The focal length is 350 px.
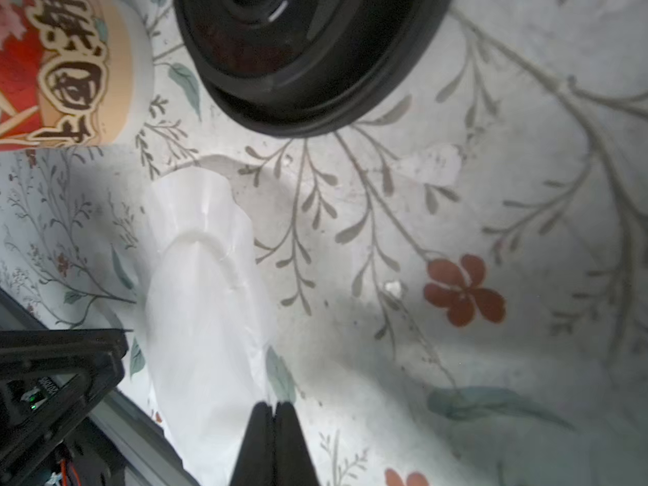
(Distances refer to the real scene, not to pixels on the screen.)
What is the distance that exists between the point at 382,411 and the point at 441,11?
0.104 metres

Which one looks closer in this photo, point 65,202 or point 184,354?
point 184,354

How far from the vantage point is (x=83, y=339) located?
15.2cm

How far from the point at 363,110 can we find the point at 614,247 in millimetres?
61

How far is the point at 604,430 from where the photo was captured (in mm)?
87

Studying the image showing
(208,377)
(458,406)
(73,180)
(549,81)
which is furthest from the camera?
(73,180)

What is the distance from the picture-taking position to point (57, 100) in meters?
0.109

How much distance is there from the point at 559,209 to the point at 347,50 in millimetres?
57

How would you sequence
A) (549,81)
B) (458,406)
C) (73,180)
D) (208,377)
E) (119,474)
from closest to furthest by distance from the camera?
(549,81) → (458,406) → (208,377) → (73,180) → (119,474)

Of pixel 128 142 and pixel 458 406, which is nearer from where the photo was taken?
pixel 458 406

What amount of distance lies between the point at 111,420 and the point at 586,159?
0.883ft

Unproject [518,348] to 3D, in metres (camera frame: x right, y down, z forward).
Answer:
(0.046, 0.024, 0.092)

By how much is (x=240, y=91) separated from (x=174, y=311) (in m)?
0.105

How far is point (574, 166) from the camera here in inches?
3.16

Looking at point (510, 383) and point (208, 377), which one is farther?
point (208, 377)

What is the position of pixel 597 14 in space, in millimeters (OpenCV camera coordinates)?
(53, -42, 74)

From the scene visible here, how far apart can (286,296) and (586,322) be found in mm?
80

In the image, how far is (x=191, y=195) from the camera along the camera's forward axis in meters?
0.141

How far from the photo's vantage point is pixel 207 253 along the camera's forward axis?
5.55 inches

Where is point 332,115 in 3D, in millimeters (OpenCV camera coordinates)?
(2, -33, 95)

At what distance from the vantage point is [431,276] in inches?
3.88

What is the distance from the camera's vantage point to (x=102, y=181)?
0.175 m

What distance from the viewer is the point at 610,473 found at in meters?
0.088
